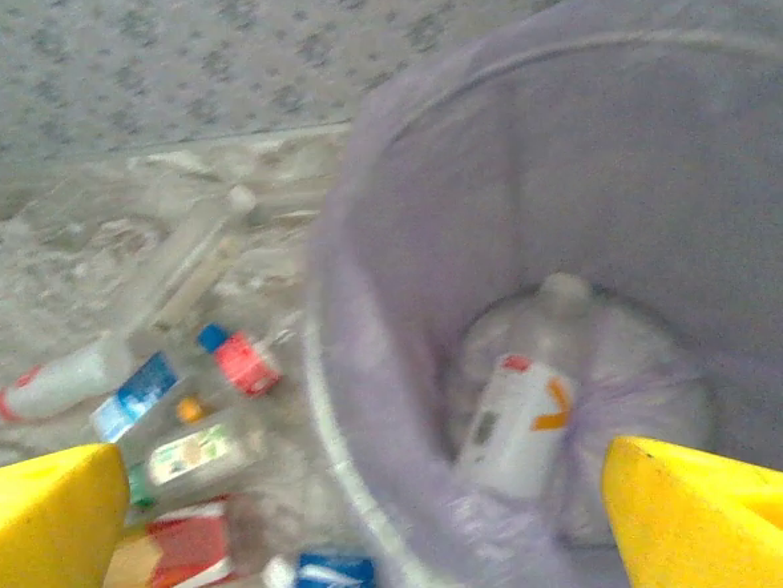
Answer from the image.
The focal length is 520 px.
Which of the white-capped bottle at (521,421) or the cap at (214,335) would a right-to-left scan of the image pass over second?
The cap

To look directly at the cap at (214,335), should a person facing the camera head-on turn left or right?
Right

